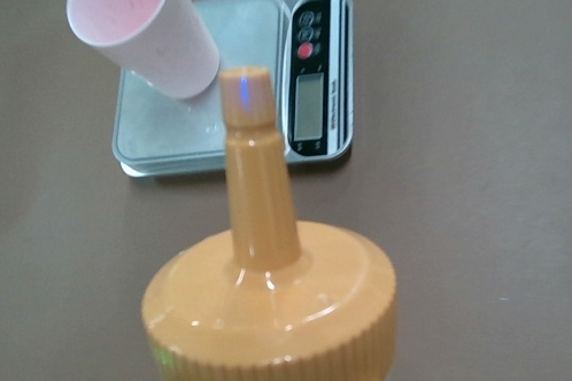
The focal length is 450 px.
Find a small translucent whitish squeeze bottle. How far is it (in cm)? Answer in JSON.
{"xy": [269, 319], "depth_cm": 7.9}
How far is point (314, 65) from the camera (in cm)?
35.2
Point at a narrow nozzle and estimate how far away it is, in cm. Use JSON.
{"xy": [259, 187], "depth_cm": 8.1}
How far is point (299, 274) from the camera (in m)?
0.088
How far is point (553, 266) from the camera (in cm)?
30.2
